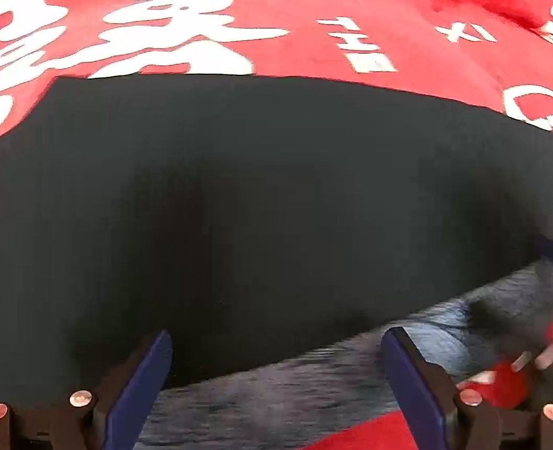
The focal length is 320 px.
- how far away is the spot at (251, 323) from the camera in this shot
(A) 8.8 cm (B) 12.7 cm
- B
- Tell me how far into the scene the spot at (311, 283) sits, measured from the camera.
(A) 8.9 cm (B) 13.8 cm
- B
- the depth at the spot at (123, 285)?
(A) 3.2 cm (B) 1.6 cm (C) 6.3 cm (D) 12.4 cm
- D
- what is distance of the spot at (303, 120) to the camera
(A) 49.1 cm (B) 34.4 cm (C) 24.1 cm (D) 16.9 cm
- D
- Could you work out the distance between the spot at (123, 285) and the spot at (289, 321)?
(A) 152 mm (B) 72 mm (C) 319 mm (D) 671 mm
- B
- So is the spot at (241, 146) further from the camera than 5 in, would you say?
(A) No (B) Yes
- B
